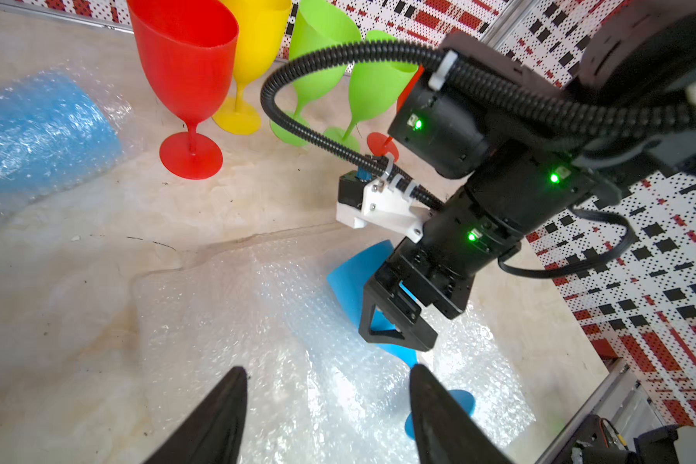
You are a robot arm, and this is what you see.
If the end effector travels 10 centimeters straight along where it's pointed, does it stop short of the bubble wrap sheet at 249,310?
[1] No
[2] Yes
2
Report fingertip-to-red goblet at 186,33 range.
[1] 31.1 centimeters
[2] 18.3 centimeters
1
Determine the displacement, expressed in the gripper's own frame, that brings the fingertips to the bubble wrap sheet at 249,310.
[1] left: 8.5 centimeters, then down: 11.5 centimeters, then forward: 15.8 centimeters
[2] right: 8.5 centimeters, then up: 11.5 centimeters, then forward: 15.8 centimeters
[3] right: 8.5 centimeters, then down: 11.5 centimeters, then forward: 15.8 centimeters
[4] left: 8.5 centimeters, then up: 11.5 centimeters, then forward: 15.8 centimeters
1
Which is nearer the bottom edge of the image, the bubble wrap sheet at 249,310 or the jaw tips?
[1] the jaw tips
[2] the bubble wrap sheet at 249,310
1
